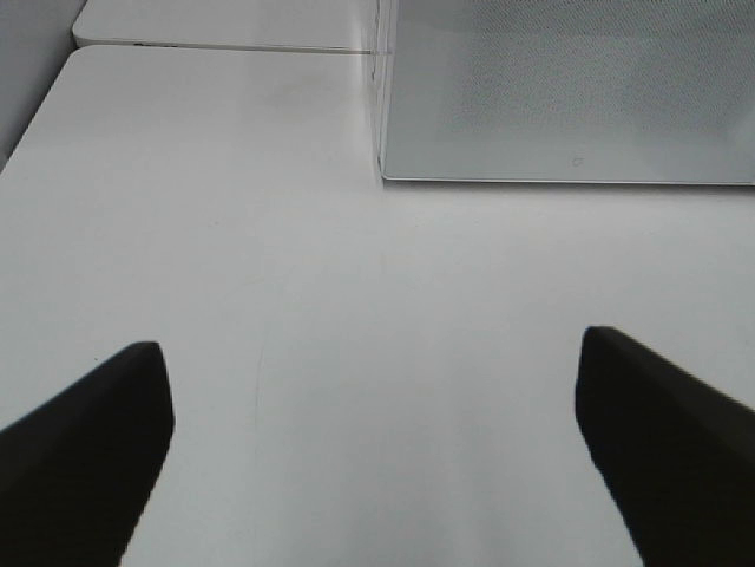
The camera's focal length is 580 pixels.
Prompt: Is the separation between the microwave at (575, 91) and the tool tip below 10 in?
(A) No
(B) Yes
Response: (A)

